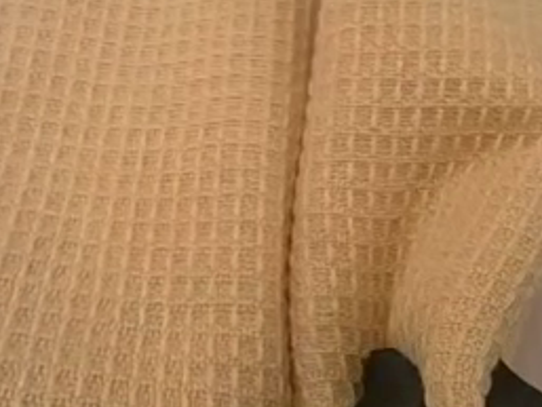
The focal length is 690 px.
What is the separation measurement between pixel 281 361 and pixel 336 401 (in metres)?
0.01

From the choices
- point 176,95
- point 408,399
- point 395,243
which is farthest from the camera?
point 176,95

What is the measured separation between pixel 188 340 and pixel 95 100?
0.05 metres

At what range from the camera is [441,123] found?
0.349 ft

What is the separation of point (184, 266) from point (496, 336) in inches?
2.12

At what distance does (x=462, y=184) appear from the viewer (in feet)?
0.34

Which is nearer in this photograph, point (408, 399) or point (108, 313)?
point (408, 399)

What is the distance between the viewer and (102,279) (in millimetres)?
116

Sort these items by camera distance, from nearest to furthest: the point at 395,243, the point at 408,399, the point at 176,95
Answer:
the point at 408,399
the point at 395,243
the point at 176,95

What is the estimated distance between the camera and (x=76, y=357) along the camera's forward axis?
10.9 cm

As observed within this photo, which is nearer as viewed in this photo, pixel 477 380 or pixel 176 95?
pixel 477 380

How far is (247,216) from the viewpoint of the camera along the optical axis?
0.12 metres

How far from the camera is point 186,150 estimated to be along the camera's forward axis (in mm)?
128

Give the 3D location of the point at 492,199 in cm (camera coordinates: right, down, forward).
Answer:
(3.3, -0.1, 10.0)

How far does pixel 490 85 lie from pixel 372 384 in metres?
0.05

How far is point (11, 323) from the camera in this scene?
0.11m

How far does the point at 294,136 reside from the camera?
12.9cm

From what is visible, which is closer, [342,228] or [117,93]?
[342,228]

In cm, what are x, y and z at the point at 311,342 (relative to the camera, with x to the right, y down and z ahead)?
(0.6, 2.2, 10.6)

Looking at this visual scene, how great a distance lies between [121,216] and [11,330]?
2.6 centimetres

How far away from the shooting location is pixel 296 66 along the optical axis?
0.14 metres

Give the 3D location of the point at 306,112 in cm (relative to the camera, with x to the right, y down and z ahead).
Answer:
(0.7, -1.6, 12.3)

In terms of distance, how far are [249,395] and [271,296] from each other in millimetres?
17
